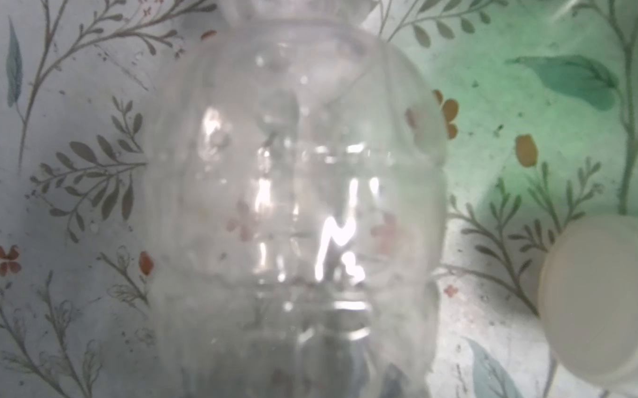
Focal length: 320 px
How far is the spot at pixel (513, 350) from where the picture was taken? About 10.8 cm.
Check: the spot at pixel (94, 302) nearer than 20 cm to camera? Yes.
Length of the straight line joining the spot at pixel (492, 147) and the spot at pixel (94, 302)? About 14.6 cm.
